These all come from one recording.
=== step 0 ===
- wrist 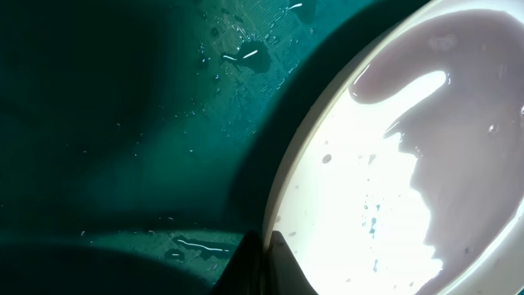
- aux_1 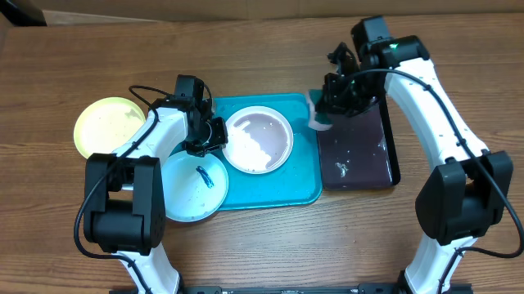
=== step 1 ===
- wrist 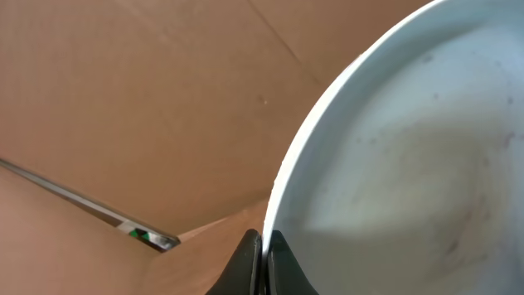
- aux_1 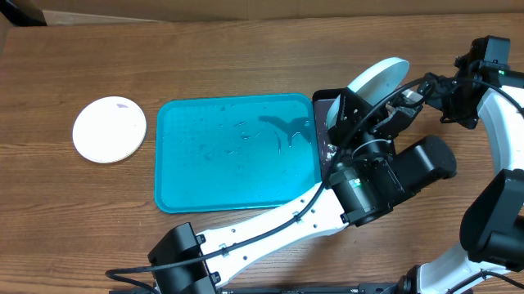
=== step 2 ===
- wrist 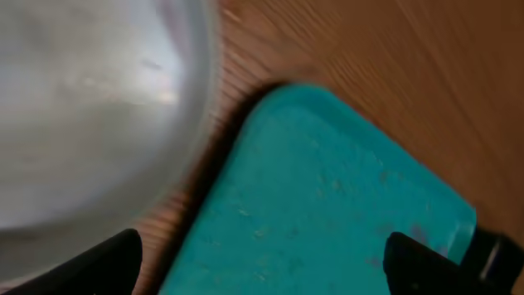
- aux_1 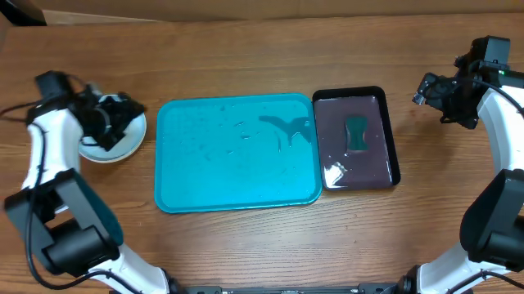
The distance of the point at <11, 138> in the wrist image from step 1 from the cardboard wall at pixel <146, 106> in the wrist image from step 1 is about 39.4 centimeters.
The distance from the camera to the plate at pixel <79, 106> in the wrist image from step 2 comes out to 13.3 centimeters.
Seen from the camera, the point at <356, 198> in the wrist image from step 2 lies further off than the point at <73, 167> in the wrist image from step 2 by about 11.9 centimeters.
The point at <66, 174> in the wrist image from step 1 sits 74.9 centimeters from the camera.
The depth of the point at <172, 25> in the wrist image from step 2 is 14.3 centimeters.
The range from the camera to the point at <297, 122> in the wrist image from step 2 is 20.0 centimeters.
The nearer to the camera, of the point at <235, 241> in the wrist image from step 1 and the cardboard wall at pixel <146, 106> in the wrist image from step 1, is the cardboard wall at pixel <146, 106> in the wrist image from step 1.
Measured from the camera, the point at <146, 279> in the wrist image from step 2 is 17.4 centimeters away.
